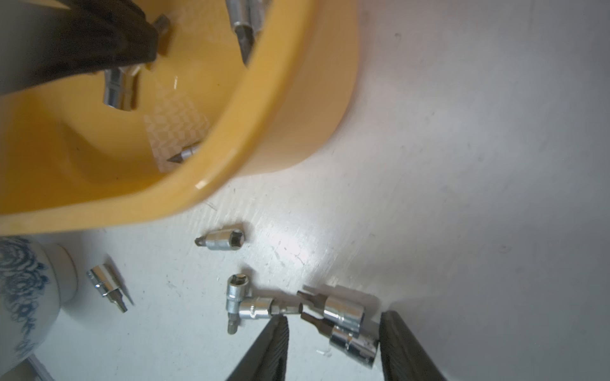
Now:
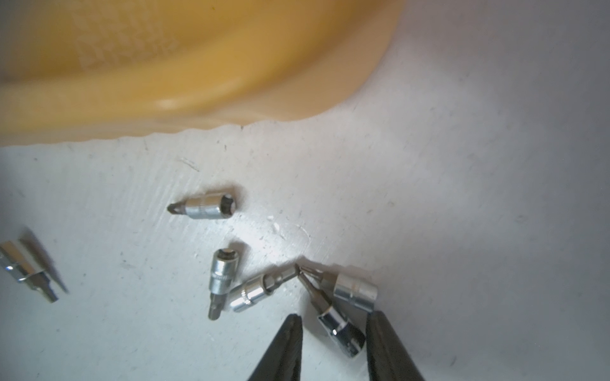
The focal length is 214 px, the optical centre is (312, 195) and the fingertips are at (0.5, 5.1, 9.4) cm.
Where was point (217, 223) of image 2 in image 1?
[232, 252]
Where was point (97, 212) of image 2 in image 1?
[150, 243]
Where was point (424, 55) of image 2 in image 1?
[390, 99]
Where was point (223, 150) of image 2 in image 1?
[233, 192]
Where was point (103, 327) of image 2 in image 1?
[157, 334]
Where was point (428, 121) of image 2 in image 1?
[399, 159]
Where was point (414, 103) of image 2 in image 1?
[385, 143]
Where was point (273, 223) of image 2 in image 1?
[274, 252]
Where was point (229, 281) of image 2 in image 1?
[241, 302]
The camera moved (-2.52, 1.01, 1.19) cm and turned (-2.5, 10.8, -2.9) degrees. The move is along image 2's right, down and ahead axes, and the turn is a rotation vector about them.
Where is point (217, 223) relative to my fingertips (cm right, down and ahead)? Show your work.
In image 1: (232, 252)
Lens distortion: small
With the camera's turn undone = (232, 252) rotated by (2.5, -10.8, 2.9) degrees = (180, 242)
Disparity in x = 180 - 217 = -37 px
Pixels from centre = 180 - 312 = -132 px
Depth = (focal length * move right - pixels from centre * move ahead) / disparity = (214 * (-2.52) - (-132) * 1.19) / (-37) = (-539.28 - (-157.08)) / (-37) = -382.2 / (-37) = 10.3 cm
Right of the camera ≈ -4.6 cm
Down from the camera ≈ 1.2 cm
From the fingertips = (right, down, depth) - fingertips = (-4.6, 1.2, 10.3) - (0.5, 5.1, 9.4) = (-5.1, -3.9, 0.9) cm
Between the fingers? no
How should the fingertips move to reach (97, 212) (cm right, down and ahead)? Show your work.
In image 1: (150, 243)
Lens distortion: small
With the camera's turn undone = (150, 243) rotated by (2.5, -10.8, 2.9) degrees = (74, 231)
Disparity in x = 74 - 97 = -23 px
Pixels from centre = 74 - 312 = -238 px
Depth = (focal length * move right - pixels from centre * move ahead) / disparity = (214 * (-2.52) - (-238) * 1.19) / (-23) = (-539.28 - (-283.22)) / (-23) = -256.06 / (-23) = 11.1 cm
Right of the camera = (x - centre x) * depth / focal length = (97 - 312) * 11.1 / 214 = -11.2 cm
Down from the camera = (y - centre y) * depth / focal length = (212 - 195) * 11.1 / 214 = 0.9 cm
From the fingertips = (right, down, depth) - fingertips = (-11.2, 0.9, 11.1) - (0.5, 5.1, 9.4) = (-11.7, -4.2, 1.7) cm
Between the fingers? no
